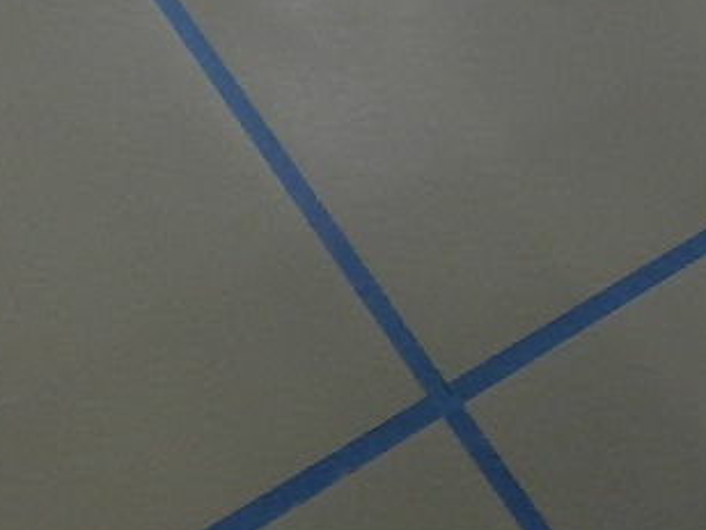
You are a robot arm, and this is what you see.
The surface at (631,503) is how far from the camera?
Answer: 411 millimetres
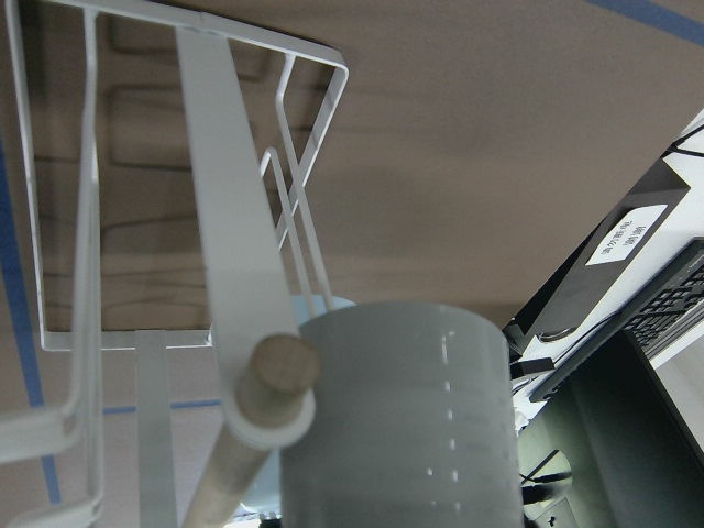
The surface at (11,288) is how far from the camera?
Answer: 292 millimetres
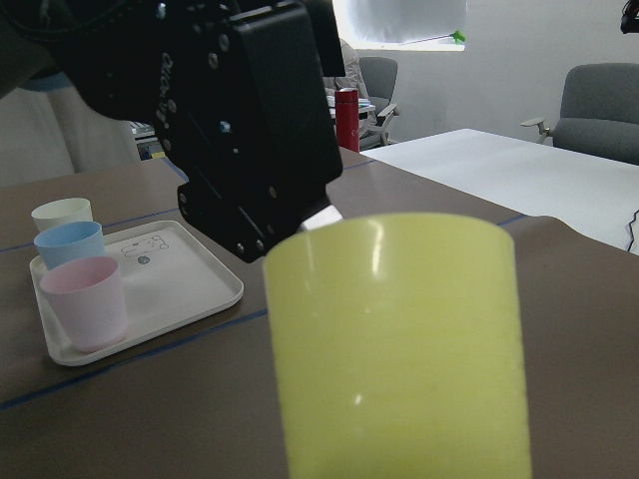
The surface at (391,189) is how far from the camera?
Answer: 888 millimetres
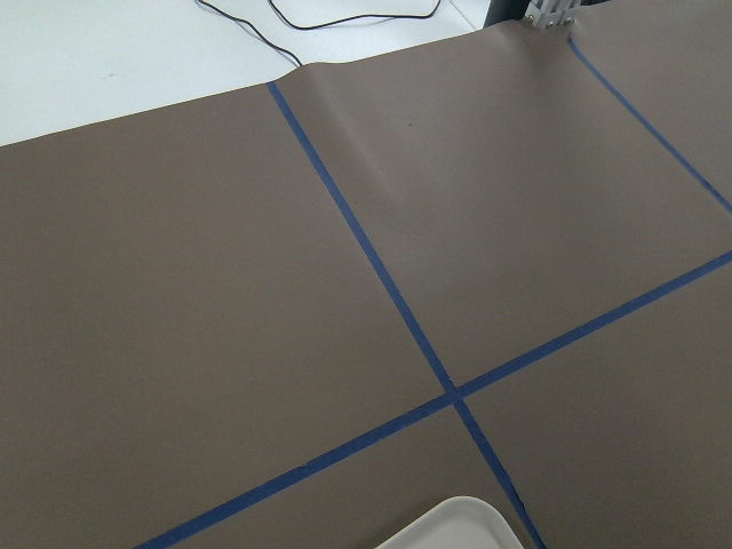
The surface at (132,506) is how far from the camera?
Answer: 369 millimetres
